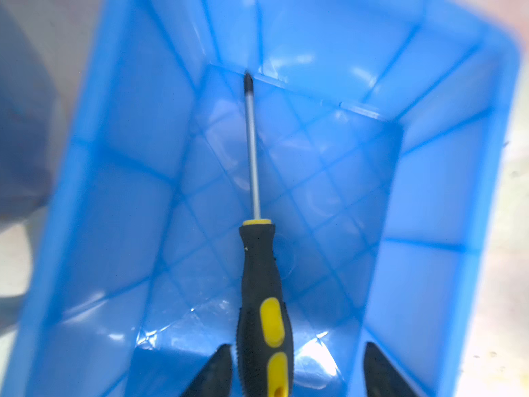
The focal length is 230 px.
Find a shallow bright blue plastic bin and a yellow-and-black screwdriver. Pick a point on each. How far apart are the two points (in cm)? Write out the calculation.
Shallow bright blue plastic bin: at (386, 82), depth ≈ 10.6 cm
Yellow-and-black screwdriver: at (264, 330), depth ≈ 8.8 cm
Gap in the image plane ≈ 11.3 cm
Depth gap = 10.6 − 8.8 = 1.8 cm
Total distance = √(gap in the image plane² + depth gap²) = √(11.3² + 1.8²) = 11.4 cm
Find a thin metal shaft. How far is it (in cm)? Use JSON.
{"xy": [248, 86], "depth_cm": 12.0}
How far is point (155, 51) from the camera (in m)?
0.08
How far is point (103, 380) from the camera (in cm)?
9.6
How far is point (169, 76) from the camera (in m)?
0.09
